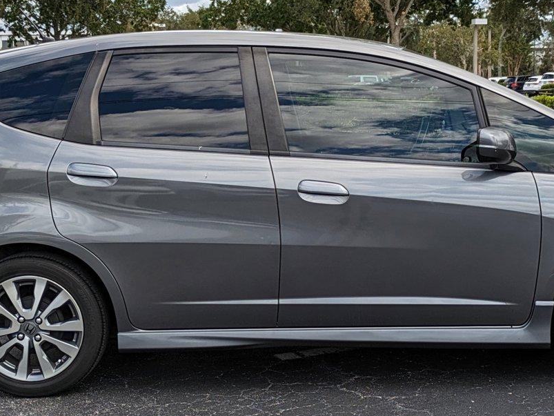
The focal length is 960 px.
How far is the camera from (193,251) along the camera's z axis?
4.50 m

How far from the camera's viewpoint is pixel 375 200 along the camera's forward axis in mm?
4413

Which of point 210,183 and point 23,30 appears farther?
point 23,30

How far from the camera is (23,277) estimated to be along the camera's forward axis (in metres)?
4.56

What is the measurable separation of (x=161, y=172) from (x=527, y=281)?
1.79 metres

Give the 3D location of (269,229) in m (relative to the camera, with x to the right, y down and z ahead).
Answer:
(-0.03, 0.10, 4.45)

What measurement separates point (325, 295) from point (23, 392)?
150 cm

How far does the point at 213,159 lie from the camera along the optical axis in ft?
14.8

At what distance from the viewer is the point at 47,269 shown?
4.54 metres

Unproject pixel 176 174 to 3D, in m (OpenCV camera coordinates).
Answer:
(-0.46, -0.16, 4.49)

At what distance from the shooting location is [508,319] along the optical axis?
4.52 metres

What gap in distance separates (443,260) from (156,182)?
4.53ft

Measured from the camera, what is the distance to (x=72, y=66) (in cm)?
473

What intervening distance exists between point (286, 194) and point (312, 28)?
40.4m

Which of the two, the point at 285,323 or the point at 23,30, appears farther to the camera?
the point at 23,30

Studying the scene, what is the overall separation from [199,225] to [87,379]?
1089 millimetres

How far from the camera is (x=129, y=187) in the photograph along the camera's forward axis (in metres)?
4.49

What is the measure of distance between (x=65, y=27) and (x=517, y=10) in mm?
20213

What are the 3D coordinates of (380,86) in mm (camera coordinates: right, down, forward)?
(500, -586, 4599)

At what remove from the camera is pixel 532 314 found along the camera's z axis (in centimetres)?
451
